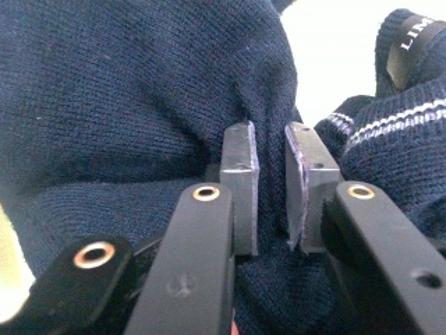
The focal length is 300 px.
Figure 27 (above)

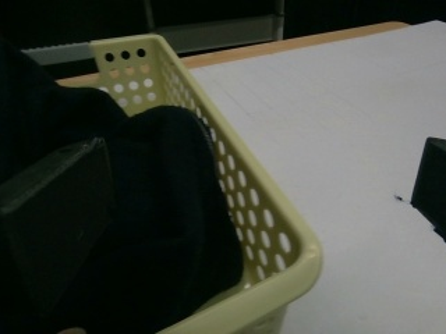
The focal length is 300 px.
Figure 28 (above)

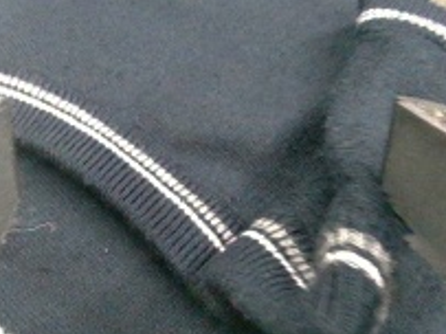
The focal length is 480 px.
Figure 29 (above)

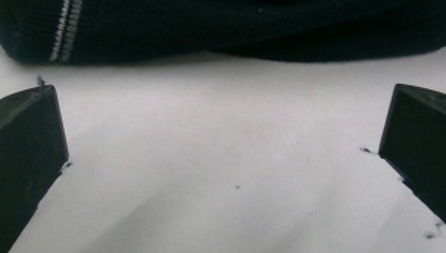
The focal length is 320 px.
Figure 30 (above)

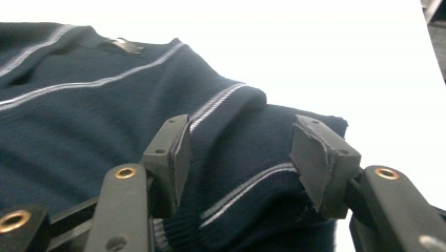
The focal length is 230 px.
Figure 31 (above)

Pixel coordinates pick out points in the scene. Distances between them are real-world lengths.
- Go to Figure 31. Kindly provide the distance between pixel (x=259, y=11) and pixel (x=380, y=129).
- approx. 24.4 cm
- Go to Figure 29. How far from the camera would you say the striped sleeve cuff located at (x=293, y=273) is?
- approx. 11.6 cm
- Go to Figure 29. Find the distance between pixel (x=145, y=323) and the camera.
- approx. 12.8 cm
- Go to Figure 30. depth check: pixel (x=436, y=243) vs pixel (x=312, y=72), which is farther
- pixel (x=312, y=72)
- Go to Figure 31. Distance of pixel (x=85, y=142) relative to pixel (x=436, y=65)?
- approx. 32.0 cm
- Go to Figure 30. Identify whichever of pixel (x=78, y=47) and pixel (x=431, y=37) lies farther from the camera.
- pixel (x=431, y=37)
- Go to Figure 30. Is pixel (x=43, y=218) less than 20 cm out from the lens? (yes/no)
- yes
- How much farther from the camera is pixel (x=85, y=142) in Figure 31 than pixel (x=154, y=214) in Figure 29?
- 3.1 cm
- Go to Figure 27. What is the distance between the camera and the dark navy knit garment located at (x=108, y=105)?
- approx. 11.8 cm
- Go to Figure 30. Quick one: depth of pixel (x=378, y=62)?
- approx. 19.2 cm
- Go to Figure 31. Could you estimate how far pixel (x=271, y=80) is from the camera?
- approx. 21.7 cm
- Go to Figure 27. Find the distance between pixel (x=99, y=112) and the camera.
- approx. 11.7 cm
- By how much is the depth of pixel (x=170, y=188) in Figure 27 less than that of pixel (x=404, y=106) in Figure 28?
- 22.2 cm
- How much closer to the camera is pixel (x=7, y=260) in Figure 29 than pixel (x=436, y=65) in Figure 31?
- 9.1 cm
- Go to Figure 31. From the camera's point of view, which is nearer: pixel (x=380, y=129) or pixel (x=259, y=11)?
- pixel (x=380, y=129)
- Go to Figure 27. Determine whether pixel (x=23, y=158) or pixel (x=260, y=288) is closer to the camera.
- pixel (x=260, y=288)
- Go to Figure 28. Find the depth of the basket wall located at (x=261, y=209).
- approx. 15.0 cm
